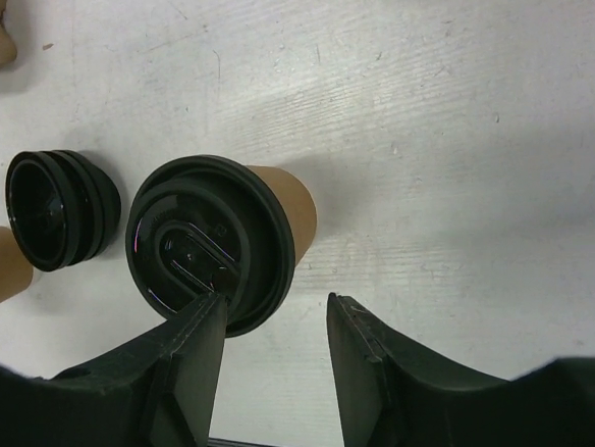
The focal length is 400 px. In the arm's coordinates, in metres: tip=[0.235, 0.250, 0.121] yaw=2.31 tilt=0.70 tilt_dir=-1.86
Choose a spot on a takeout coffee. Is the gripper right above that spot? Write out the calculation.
Takeout coffee: at (209, 242)
Where the gripper would land: (295, 262)
Gap right in the image ≈ -0.035 m
Gap up in the image ≈ 0.009 m
Image right, in the arm's axes = (cos(yaw), sin(yaw)) = (cos(2.31), sin(2.31)) = (-0.674, 0.739)
Image up, in the arm's axes = (-sin(yaw), cos(yaw)) = (-0.739, -0.674)
Move = gap right · image right + gap up · image up = -0.035 · (-0.674, 0.739) + 0.009 · (-0.739, -0.674) = (0.017, -0.032) m
New position = tip + move = (0.235, 0.250) + (0.017, -0.032) = (0.252, 0.218) m
Distance to move = √(0.017² + (-0.032)²) = 0.036 m
Lined up (within 0.02 m)? 0.036 ≥ 0.02, so no
